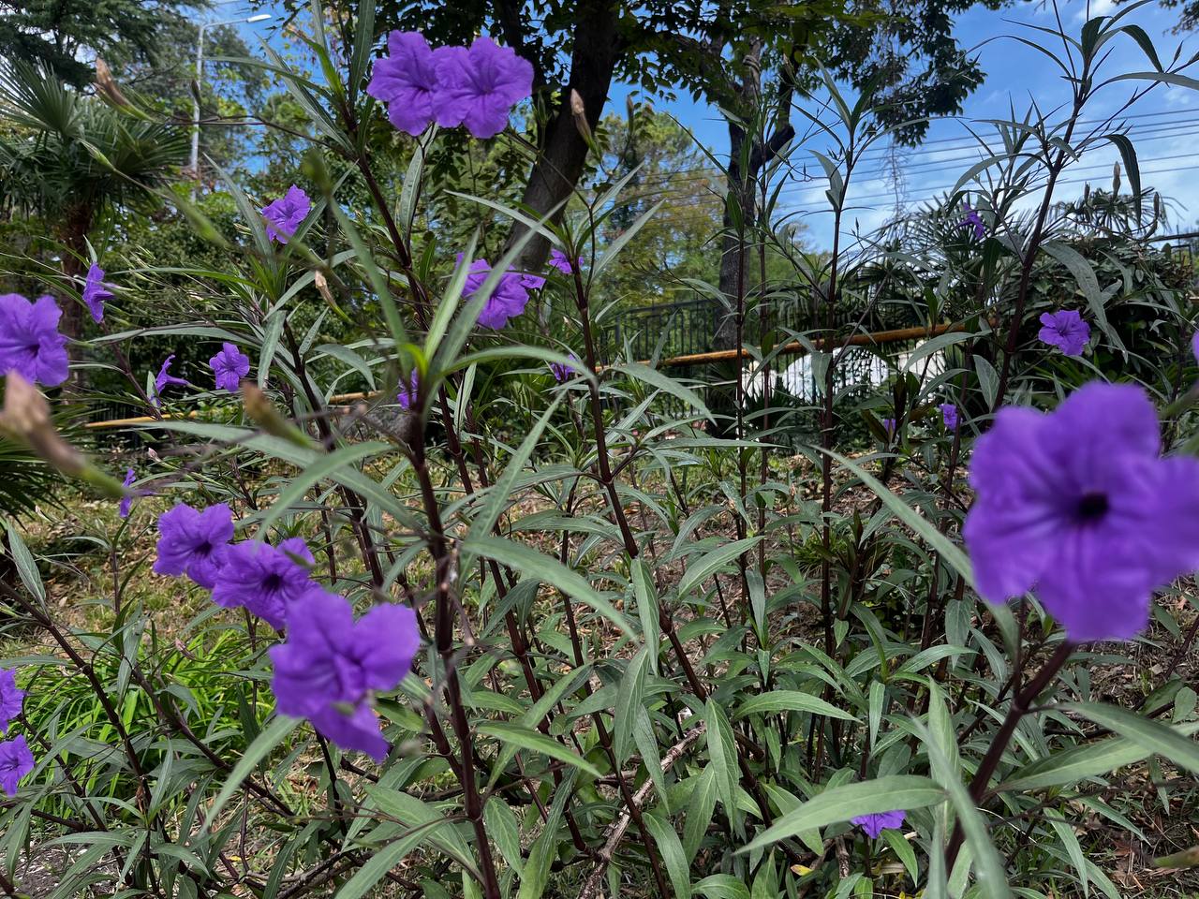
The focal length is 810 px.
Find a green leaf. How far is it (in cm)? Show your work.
Pixel: (852, 805)
Edges: (740, 848), (934, 784)
Span in the image = sqrt((934 - 740)^2 + (848 - 784)^2) = 204 px
True span ≈ 10.0 cm
Distance = focal length * true span / span in the image = 810 * 10.0 / 204 = 39.7 cm
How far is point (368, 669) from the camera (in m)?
0.356
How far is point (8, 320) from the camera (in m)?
0.538
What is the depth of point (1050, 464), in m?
0.310
